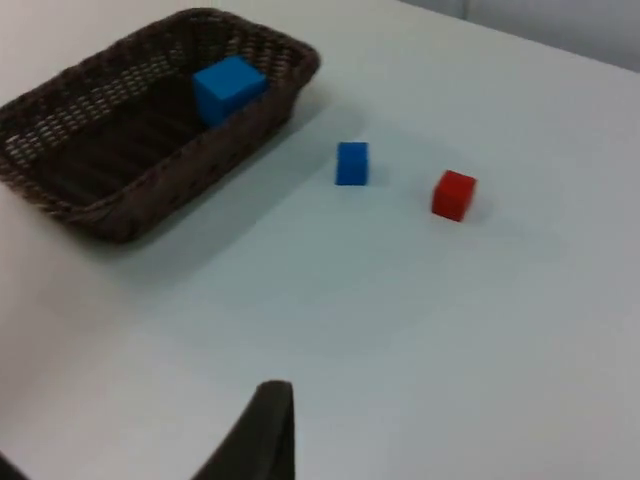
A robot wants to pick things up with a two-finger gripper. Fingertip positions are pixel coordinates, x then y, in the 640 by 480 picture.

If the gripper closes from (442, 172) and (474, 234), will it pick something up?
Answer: Yes

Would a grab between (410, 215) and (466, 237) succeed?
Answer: No

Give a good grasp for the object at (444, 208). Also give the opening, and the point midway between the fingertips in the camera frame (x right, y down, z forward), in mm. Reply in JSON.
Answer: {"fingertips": [[425, 193], [481, 212]], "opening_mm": 51, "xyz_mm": [118, -48, 537]}

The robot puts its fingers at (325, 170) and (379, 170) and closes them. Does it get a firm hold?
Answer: Yes

